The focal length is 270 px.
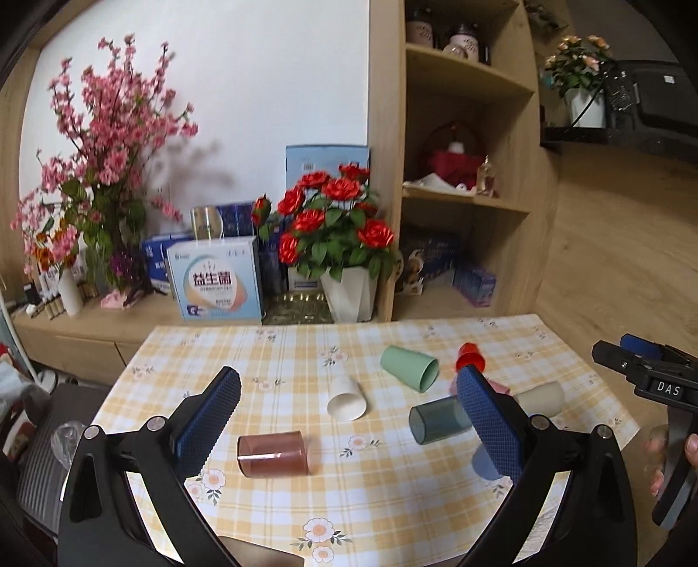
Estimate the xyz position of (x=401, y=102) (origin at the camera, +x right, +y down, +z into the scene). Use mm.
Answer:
(121, -417, 483)

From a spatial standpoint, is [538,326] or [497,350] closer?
[497,350]

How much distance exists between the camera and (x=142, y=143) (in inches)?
25.59

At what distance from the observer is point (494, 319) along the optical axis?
74.8 cm

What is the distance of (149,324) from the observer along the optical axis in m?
0.703

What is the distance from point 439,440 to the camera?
0.379m

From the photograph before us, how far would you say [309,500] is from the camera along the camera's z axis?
284mm

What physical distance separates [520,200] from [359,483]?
0.822 m

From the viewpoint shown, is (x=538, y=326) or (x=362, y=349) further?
(x=538, y=326)

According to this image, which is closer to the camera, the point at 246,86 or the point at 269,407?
the point at 269,407

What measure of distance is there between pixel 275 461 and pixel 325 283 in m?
0.478

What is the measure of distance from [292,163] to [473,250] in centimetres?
73.3

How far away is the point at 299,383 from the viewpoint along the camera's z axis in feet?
1.663

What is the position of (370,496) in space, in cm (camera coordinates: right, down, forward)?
(3.2, 28.8, 29.3)

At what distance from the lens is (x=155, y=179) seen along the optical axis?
798 millimetres

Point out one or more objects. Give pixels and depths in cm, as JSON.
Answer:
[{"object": "brown cup", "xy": [272, 454], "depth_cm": 29.8}]

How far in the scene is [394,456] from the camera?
35.7cm

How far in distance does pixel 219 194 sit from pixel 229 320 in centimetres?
47.4
